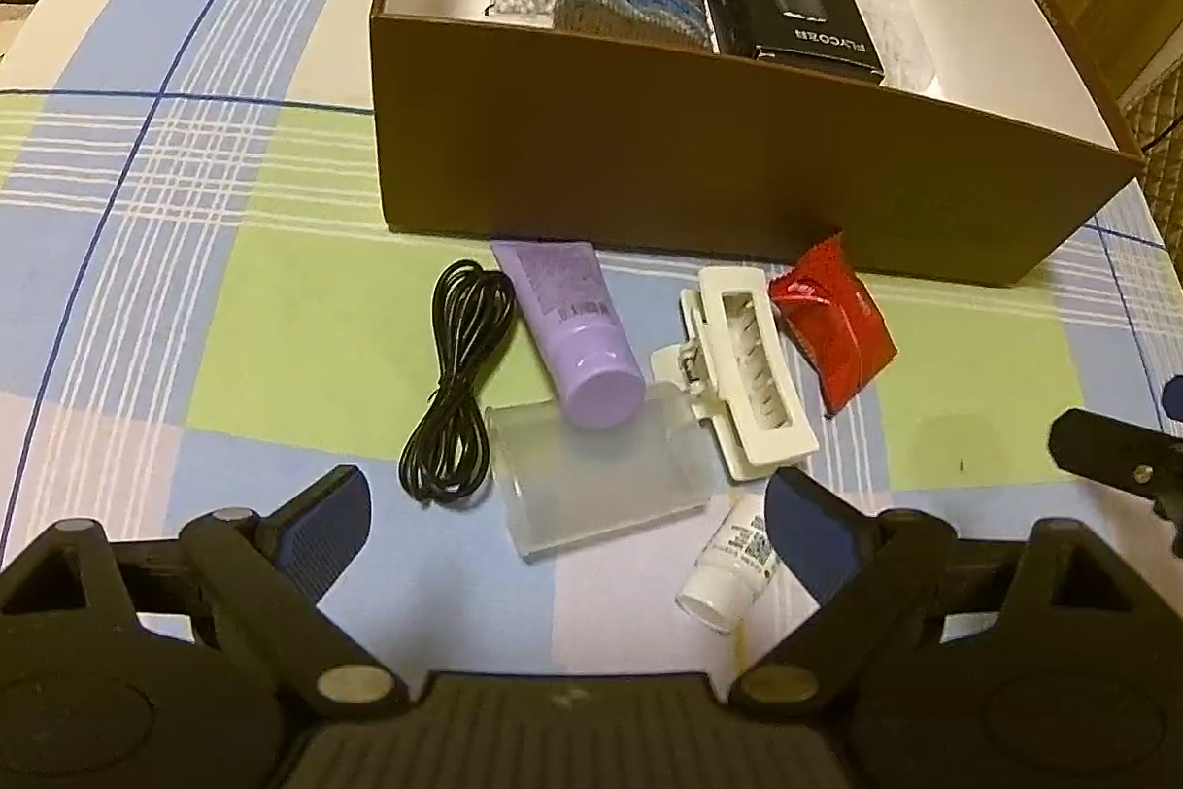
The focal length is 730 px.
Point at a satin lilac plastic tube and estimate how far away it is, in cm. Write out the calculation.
Pixel: (579, 331)
Edge pixels: (534, 342), (615, 308)
Apparent span = √((615 - 534)² + (342 - 308)²) = 88 px
Physical span ≈ 3.1 cm
Depth = focal length · physical span / apparent span = 730 · 3.1 / 88 = 25.7 cm
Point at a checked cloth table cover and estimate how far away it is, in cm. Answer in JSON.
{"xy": [132, 229], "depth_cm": 28.8}
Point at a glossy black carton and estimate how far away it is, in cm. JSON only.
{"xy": [793, 1], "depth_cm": 36.9}
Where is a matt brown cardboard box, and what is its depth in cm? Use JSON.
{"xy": [744, 161], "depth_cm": 26.9}
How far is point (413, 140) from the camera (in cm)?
25.8
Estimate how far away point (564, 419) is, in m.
0.255
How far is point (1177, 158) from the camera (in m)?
0.702
